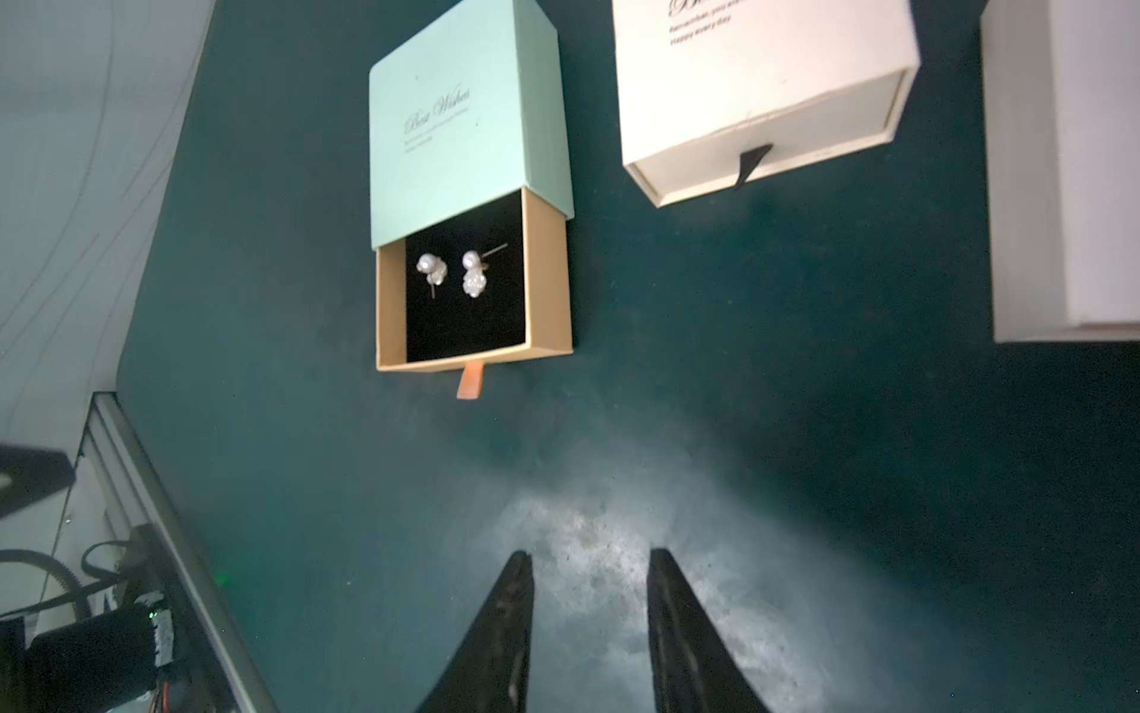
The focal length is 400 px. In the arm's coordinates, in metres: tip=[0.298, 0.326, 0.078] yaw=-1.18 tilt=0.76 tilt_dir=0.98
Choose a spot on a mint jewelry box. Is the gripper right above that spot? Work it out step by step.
Mint jewelry box: at (469, 157)
Spot straight below the gripper: (667, 521)
Gap right in the picture ≈ -0.068 m
Gap up in the picture ≈ 0.136 m
Picture right, in the arm's axes = (cos(yaw), sin(yaw)) = (cos(-1.18), sin(-1.18)) = (0.381, -0.925)
Picture up, in the arm's axes = (-sin(yaw), cos(yaw)) = (0.925, 0.381)
Move = gap right × picture right + gap up × picture up = -0.068 × (0.381, -0.925) + 0.136 × (0.925, 0.381) = (0.100, 0.115) m
New position = tip + move = (0.298, 0.326) + (0.100, 0.115) = (0.398, 0.441) m
Distance to move = √(0.100² + 0.115²) = 0.152 m
Lined up (within 0.02 m)? 0.152 ≥ 0.02, so no
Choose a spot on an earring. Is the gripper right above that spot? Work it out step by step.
Earring: at (429, 265)
Spot straight below the gripper: (667, 521)
Gap right in the picture ≈ -0.097 m
Gap up in the picture ≈ 0.100 m
Picture right, in the arm's axes = (cos(yaw), sin(yaw)) = (cos(-1.18), sin(-1.18)) = (0.381, -0.925)
Picture up, in the arm's axes = (-sin(yaw), cos(yaw)) = (0.925, 0.381)
Move = gap right × picture right + gap up × picture up = -0.097 × (0.381, -0.925) + 0.100 × (0.925, 0.381) = (0.056, 0.128) m
New position = tip + move = (0.298, 0.326) + (0.056, 0.128) = (0.354, 0.454) m
Distance to move = √(0.056² + 0.128²) = 0.140 m
Lined up (within 0.02 m)? 0.140 ≥ 0.02, so no
